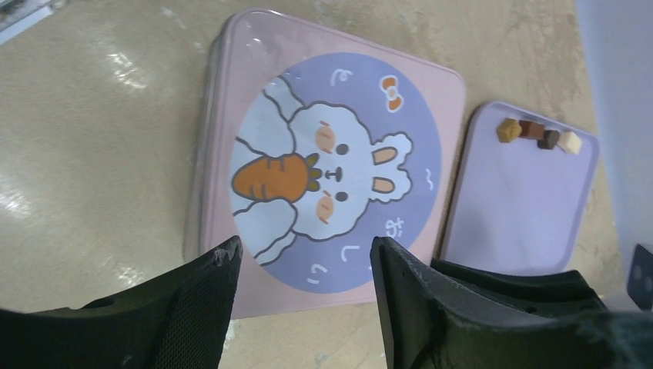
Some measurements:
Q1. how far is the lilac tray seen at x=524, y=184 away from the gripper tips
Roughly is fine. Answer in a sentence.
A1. The lilac tray seen at x=524, y=184 is located 394 mm from the end effector's fingertips.

